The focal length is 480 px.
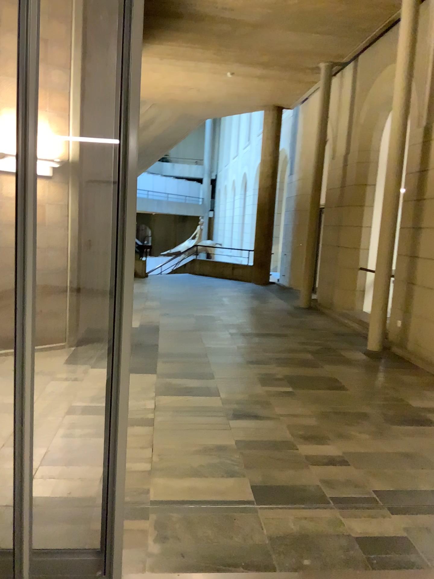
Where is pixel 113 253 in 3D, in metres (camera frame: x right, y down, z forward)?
(-0.38, -0.11, 1.76)

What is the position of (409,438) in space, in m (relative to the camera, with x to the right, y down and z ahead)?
(1.51, 1.22, 3.77)

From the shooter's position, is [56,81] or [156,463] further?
[156,463]

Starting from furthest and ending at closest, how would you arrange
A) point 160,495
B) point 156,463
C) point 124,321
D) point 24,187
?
point 156,463 > point 160,495 > point 124,321 > point 24,187

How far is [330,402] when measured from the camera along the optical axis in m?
4.41

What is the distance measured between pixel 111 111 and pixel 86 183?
0.94 feet

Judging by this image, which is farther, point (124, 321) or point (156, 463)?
point (156, 463)

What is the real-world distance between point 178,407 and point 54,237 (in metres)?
2.81

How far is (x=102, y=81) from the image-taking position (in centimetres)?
181

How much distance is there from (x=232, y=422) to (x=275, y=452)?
1.82 ft

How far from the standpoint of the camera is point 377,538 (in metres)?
2.49

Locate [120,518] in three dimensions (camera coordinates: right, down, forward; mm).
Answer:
(-379, 924, 1896)

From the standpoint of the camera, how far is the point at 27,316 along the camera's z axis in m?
1.50

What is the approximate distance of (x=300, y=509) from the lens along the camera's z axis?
2705 mm

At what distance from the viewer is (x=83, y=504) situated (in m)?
2.57

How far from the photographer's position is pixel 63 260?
164cm

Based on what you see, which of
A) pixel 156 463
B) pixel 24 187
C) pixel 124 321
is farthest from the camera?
pixel 156 463

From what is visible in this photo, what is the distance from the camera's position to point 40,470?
1.67 meters

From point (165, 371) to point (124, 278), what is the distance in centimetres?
337

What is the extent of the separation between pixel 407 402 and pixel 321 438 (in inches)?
53.0

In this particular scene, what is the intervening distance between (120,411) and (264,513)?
1283mm

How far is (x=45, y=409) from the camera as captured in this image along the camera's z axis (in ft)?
5.36

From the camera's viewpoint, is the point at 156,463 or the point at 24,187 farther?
the point at 156,463
